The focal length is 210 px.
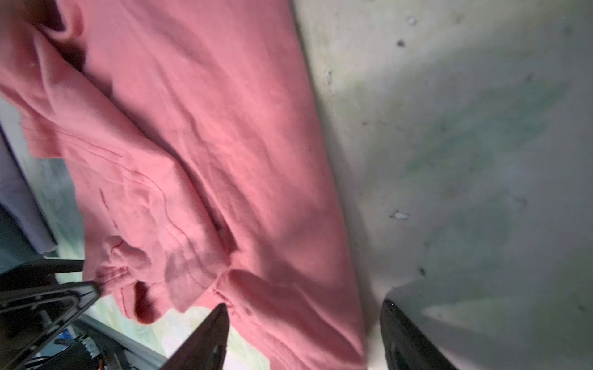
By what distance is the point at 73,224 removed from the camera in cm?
27.2

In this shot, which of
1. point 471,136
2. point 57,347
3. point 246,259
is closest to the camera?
point 471,136

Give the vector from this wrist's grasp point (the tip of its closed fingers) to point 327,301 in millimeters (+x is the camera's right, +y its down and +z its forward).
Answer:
(13, -3, 2)

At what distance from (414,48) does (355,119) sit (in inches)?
1.03

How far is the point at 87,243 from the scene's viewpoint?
20.1cm

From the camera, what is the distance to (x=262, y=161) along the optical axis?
93mm

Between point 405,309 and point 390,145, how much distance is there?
64 millimetres

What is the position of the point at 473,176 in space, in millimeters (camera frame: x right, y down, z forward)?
(56, -5, 67)

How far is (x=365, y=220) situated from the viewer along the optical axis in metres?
0.09

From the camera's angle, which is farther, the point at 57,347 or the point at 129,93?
the point at 57,347

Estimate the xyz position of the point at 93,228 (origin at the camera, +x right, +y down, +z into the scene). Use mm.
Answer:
(-198, 33, 198)

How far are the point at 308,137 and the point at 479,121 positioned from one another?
55 mm

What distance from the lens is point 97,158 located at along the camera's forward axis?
149mm

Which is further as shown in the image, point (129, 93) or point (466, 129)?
point (129, 93)

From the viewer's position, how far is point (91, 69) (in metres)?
0.13

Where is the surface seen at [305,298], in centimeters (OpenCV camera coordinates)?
(0.2, 4.8, 10.1)

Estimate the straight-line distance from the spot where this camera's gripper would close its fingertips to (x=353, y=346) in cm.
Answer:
2.9

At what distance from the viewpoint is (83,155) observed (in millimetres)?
156

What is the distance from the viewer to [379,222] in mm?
83

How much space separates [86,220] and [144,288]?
0.09m

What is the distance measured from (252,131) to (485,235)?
3.67 inches

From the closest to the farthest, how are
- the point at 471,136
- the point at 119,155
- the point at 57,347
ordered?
1. the point at 471,136
2. the point at 119,155
3. the point at 57,347

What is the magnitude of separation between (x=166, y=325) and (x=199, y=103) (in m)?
0.22

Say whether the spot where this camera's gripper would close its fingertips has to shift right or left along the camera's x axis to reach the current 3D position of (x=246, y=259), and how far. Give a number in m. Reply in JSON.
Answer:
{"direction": "left", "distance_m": 0.028}

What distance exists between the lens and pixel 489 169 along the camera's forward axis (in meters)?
0.07

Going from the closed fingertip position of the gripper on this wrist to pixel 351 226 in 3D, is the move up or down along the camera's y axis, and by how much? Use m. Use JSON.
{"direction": "up", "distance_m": 0.037}
